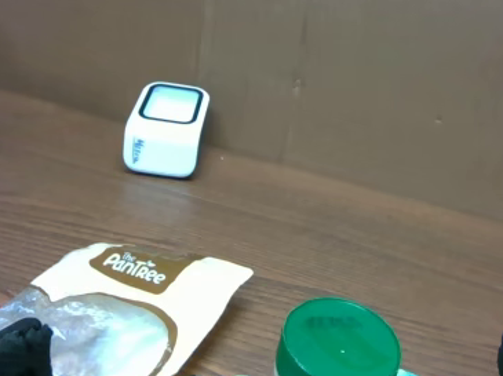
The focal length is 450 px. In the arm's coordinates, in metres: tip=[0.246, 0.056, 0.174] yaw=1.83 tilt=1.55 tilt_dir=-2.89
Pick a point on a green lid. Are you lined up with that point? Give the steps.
Green lid: pixel (339, 353)
Spot straight below the gripper: below the picture
Offset right in the picture ≈ 0.045 m
Offset up in the picture ≈ 0.099 m
Picture right, in the arm's axes = (cos(yaw), sin(yaw)) = (cos(1.83), sin(1.83)) = (-0.256, 0.967)
Picture up, in the arm's axes = (-sin(yaw), cos(yaw)) = (-0.967, -0.256)
Move = offset right · picture right + offset up · picture up = 0.045 · (-0.256, 0.967) + 0.099 · (-0.967, -0.256) = (-0.107, 0.018) m
Target = tip + move = (0.246, 0.056) + (-0.107, 0.018) = (0.139, 0.074) m
Length of the move = √((-0.107)² + 0.018²) = 0.109 m
Lined up (within 0.02 m)? 0.109 ≥ 0.02, so no
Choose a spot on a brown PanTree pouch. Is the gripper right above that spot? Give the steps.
Brown PanTree pouch: pixel (128, 300)
Spot straight below the gripper: below the picture
Offset right in the picture ≈ -0.087 m
Offset up in the picture ≈ 0.172 m
Picture right, in the arm's axes = (cos(yaw), sin(yaw)) = (cos(1.83), sin(1.83)) = (-0.256, 0.967)
Picture up, in the arm's axes = (-sin(yaw), cos(yaw)) = (-0.967, -0.256)
Move = offset right · picture right + offset up · picture up = -0.087 · (-0.256, 0.967) + 0.172 · (-0.967, -0.256) = (-0.144, -0.128) m
Target = tip + move = (0.246, 0.056) + (-0.144, -0.128) = (0.102, -0.072) m
Length of the move = √((-0.144)² + (-0.128)²) = 0.193 m
Lined up (within 0.02 m)? 0.193 ≥ 0.02, so no
